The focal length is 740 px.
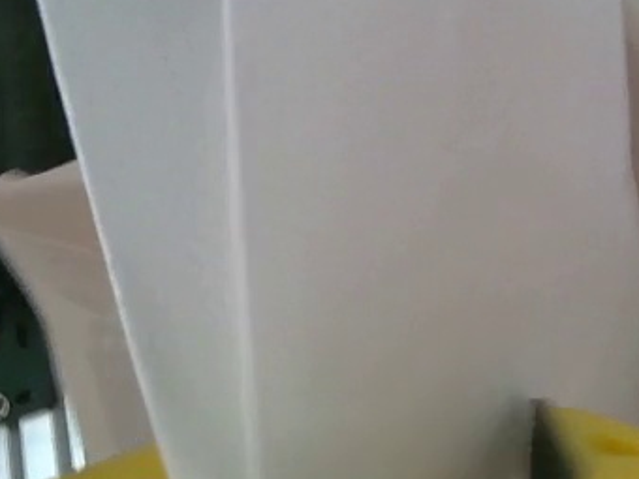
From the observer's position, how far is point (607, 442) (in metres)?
0.079

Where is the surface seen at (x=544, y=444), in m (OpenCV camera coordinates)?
(0.026, 0.023, 0.085)

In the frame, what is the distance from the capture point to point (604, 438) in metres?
0.079

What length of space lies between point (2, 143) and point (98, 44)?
0.025 m

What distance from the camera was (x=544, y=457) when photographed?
85mm

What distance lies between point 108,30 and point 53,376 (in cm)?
38.9

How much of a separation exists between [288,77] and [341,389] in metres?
0.034

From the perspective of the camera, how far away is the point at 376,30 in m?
0.082

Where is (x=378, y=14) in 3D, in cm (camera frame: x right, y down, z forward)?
(0.7, -2.6, 8.2)

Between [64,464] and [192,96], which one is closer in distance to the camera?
[192,96]

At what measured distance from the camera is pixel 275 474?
78 millimetres

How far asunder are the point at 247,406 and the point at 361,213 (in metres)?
0.023

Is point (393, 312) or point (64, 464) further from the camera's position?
point (64, 464)

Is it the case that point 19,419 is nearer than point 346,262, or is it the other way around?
point 346,262

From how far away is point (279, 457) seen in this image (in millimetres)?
78

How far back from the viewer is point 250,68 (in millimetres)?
75

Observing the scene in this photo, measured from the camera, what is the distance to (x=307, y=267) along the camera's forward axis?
78mm

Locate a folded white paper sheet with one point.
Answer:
(408, 186)
